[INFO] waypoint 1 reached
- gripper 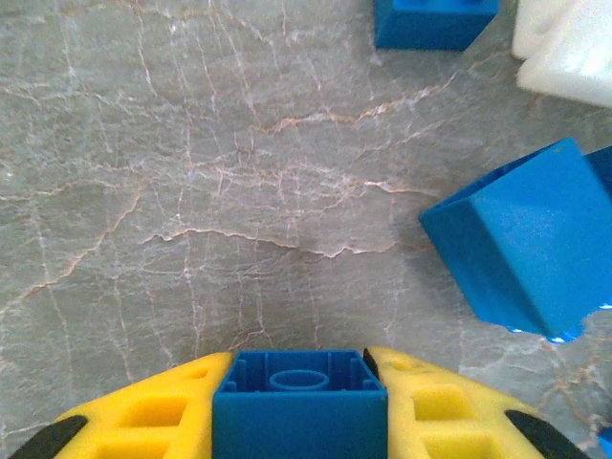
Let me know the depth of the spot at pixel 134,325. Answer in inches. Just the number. 4.3
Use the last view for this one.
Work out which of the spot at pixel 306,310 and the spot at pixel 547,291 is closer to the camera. spot at pixel 547,291
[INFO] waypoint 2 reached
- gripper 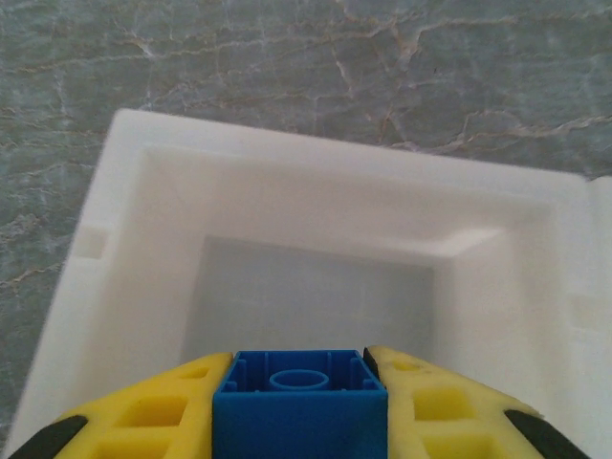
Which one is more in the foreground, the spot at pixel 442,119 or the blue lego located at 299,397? blue lego located at 299,397
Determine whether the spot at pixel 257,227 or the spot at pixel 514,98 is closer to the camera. spot at pixel 257,227
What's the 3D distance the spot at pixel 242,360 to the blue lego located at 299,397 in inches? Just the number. 0.9
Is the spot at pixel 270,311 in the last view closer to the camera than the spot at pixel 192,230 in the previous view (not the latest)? No
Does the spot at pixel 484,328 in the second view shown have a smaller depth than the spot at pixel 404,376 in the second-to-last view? No
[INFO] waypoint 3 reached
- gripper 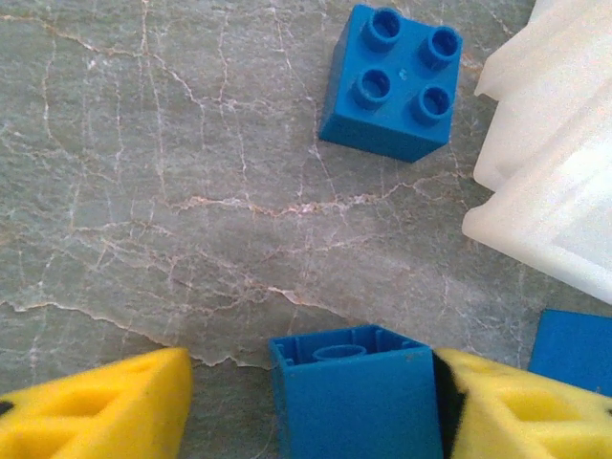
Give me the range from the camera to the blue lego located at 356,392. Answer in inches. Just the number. 2.9
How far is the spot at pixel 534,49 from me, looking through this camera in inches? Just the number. 4.1
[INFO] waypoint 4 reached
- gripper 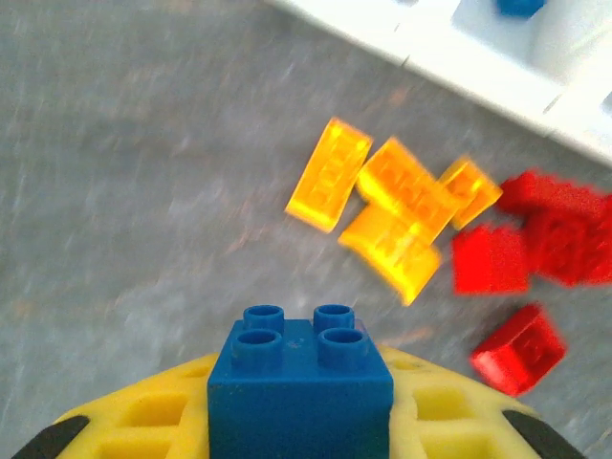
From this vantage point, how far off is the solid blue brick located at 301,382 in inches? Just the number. 2.7
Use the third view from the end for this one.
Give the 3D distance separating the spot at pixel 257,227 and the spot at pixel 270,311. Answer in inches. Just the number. 1.5
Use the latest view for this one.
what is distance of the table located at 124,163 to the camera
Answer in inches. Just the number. 8.7
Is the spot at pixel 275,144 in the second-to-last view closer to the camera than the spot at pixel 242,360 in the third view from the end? No
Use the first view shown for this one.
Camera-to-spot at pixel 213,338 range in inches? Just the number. 4.3
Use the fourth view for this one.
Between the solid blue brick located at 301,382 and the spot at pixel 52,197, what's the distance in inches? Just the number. 8.0
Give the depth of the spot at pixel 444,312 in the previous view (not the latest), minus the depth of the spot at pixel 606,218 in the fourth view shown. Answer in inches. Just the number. -6.0
